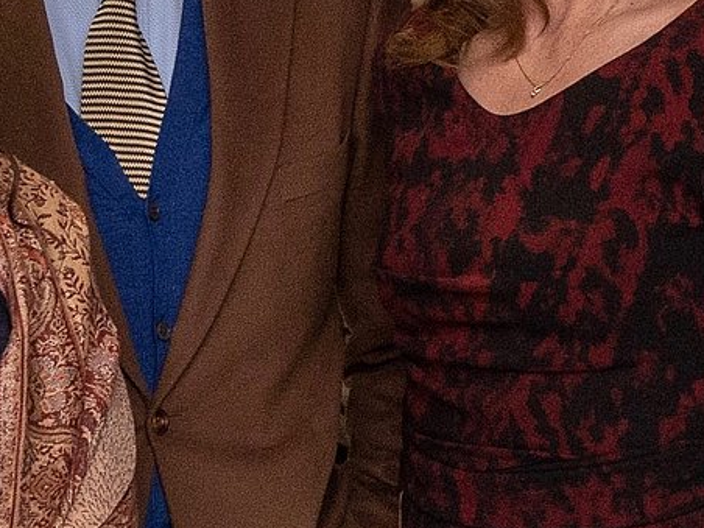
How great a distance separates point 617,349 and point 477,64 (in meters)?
0.36

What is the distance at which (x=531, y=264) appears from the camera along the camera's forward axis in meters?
2.45

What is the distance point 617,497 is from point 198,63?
75cm

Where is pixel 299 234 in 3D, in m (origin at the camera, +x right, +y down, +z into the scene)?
(-0.06, -0.03, 2.77)

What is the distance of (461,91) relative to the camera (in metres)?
2.58

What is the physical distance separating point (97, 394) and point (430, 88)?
468mm

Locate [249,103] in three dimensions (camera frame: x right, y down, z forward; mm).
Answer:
(-112, -178, 2790)

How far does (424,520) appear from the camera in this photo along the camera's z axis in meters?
2.60

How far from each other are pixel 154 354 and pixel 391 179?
13.4 inches

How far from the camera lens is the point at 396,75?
2.70 metres

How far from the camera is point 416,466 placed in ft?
8.62

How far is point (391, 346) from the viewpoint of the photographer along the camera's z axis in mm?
2838

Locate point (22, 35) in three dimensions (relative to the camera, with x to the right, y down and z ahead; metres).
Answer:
(-0.37, -0.26, 2.82)

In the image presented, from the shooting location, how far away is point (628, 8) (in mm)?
2525

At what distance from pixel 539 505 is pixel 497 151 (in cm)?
35

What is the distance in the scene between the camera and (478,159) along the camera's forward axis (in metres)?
2.52

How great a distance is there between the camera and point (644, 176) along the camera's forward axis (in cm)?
243

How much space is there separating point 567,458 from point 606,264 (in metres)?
0.20
